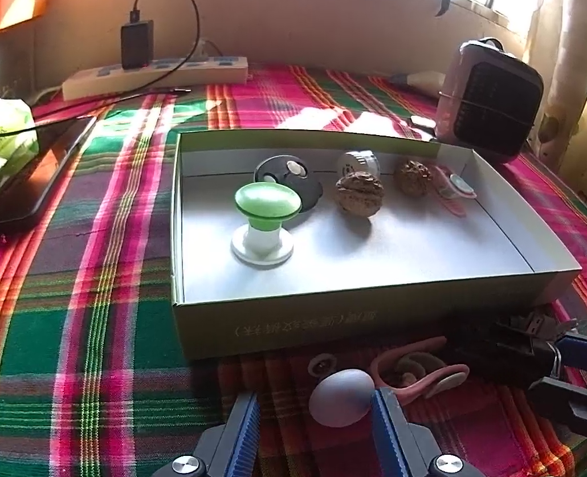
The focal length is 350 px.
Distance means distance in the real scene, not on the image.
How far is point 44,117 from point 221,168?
0.990 feet

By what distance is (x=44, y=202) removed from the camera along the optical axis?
0.654 feet

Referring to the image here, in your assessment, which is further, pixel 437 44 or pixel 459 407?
pixel 437 44

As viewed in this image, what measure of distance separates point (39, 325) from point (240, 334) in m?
0.107

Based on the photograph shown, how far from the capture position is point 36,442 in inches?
3.78

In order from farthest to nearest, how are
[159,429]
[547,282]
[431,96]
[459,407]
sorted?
1. [431,96]
2. [547,282]
3. [459,407]
4. [159,429]

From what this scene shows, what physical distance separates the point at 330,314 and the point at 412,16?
0.617m

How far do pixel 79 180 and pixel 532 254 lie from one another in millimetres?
344

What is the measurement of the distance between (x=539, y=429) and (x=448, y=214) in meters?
0.169

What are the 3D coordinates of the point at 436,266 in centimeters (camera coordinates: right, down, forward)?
(8.7, 1.5, 20.2)

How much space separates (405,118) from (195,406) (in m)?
0.421

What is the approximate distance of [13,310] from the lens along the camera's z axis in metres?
0.141

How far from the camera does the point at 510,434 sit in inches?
4.83

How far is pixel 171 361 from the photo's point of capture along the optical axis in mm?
136

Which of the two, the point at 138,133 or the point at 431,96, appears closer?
the point at 138,133

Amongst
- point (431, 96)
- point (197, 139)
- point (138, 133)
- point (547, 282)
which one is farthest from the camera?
point (431, 96)

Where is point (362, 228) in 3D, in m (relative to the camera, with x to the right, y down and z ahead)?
(0.043, -0.007, 0.219)

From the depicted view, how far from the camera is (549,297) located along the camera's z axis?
0.188m

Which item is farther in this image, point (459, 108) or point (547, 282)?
point (459, 108)

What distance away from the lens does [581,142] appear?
2.125 feet

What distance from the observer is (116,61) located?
0.480 m

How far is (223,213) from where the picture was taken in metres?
0.209

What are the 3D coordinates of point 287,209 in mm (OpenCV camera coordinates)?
(-3, -14, 169)
